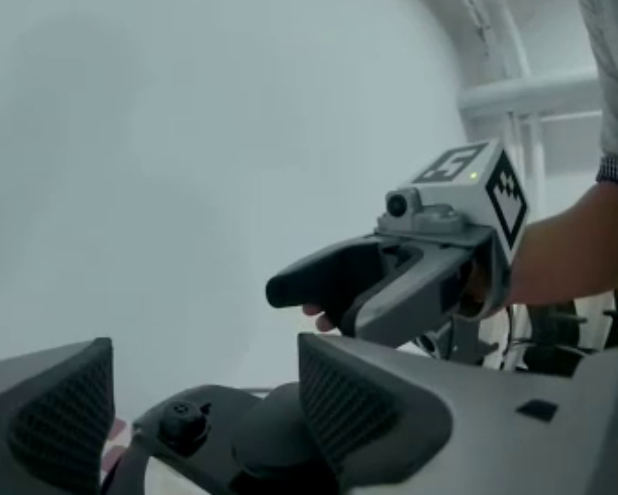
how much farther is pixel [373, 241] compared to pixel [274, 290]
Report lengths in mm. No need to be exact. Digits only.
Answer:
31
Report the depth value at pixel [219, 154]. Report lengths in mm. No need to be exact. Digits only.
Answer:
563
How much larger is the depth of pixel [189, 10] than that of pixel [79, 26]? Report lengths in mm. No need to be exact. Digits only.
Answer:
165
